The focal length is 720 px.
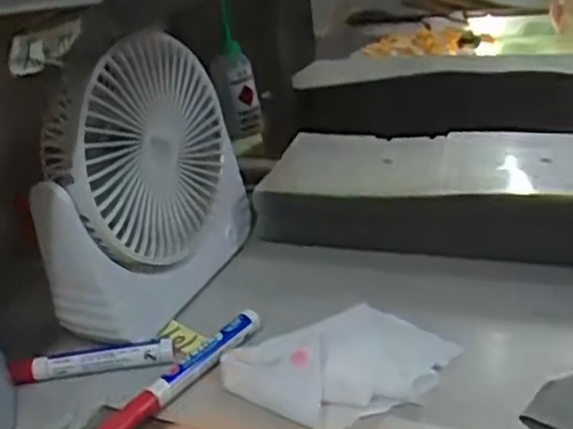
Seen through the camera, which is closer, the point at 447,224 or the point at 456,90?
the point at 447,224

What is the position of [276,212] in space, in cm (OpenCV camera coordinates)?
(-0.9, -0.2, 61.2)

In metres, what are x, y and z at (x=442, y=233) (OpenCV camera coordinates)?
(0.120, 0.015, 0.558)

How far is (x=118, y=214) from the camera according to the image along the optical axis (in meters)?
0.48

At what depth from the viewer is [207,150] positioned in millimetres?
573

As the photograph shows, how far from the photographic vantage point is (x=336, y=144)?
663 millimetres

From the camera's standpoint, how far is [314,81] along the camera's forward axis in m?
0.97

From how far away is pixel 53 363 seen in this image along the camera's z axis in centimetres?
49.5

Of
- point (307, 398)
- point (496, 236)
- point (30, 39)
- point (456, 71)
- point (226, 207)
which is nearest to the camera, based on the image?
point (30, 39)

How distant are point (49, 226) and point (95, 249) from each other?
3.4 centimetres

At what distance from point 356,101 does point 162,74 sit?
0.35 m

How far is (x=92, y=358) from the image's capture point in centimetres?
49.4

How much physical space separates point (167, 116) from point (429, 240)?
0.736 feet

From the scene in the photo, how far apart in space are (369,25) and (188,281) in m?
1.27

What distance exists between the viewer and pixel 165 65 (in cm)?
51.7

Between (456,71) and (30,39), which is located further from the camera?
(456,71)

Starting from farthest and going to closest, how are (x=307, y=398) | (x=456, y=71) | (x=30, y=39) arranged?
(x=456, y=71) > (x=307, y=398) > (x=30, y=39)

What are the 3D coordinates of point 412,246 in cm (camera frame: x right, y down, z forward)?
(10.1, 2.6, 57.7)

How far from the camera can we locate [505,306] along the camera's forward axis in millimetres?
501

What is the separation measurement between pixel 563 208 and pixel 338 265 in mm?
184

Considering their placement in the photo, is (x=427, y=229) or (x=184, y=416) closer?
(x=184, y=416)

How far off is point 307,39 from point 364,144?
2.432 feet

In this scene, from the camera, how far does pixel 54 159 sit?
0.47 meters
